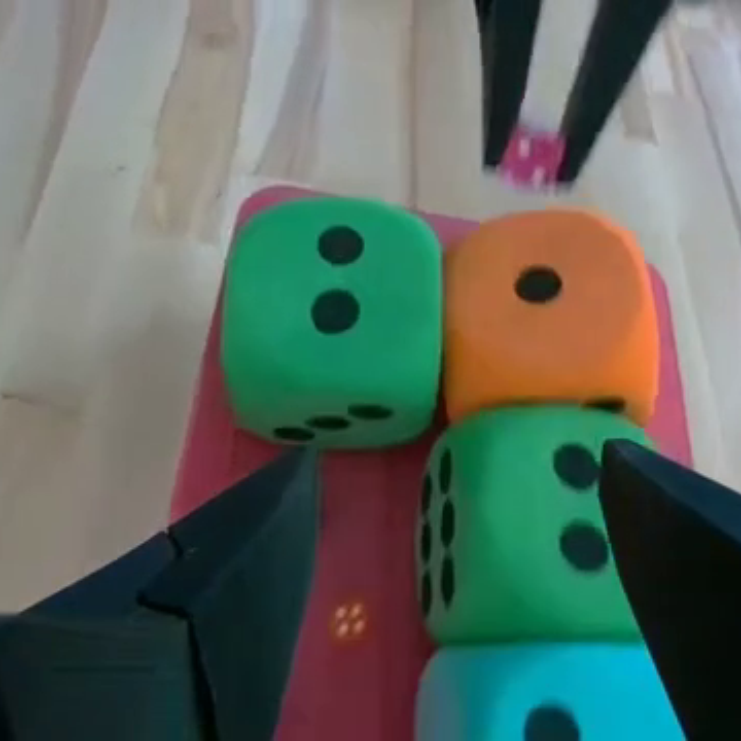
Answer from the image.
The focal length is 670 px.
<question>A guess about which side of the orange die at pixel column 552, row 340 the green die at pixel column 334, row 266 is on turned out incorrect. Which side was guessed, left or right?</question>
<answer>right</answer>
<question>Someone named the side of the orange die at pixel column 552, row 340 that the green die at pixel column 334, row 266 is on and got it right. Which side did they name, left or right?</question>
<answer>left</answer>
